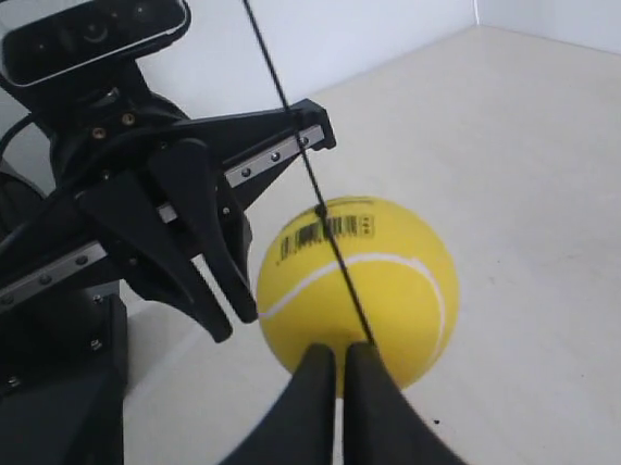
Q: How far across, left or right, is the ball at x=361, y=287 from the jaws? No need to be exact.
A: right by 5 millimeters
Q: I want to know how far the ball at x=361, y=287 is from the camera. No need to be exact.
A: approx. 122 millimeters
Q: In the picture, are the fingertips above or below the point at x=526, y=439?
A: above
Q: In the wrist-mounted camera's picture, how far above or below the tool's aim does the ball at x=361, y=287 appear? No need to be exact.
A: up by 19 millimeters
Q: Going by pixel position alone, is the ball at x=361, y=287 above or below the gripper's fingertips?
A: above
